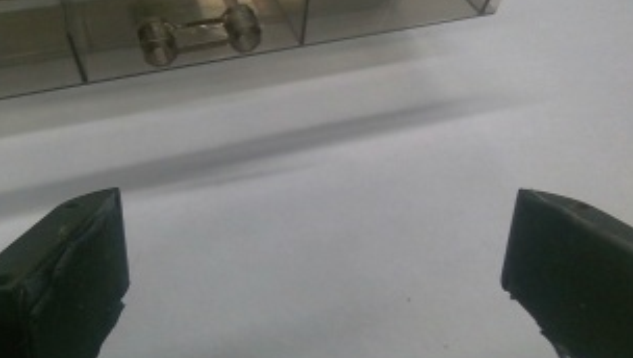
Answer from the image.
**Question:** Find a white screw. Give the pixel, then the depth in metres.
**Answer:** Can't see any white screw

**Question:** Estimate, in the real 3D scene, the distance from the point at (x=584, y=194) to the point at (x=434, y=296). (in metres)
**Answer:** 0.075

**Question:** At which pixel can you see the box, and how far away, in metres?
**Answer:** (x=142, y=26), 0.127 metres

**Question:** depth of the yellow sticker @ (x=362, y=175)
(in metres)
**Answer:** Yellow sticker not visible

